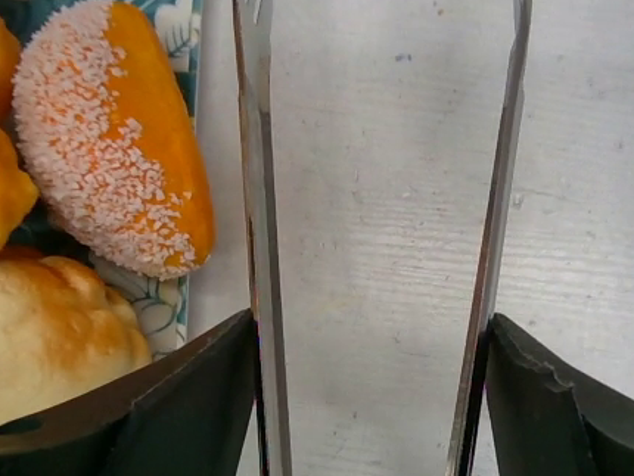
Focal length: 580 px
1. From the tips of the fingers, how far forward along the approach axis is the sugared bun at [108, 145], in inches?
2.4in from the fingertips.
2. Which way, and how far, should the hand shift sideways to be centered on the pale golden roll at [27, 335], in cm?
For the pale golden roll at [27, 335]: 10.1cm left.
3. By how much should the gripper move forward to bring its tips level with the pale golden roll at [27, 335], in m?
Roughly 0.007m ahead of the tips.
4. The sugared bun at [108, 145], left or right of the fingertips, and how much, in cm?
From here, 8.4cm left.
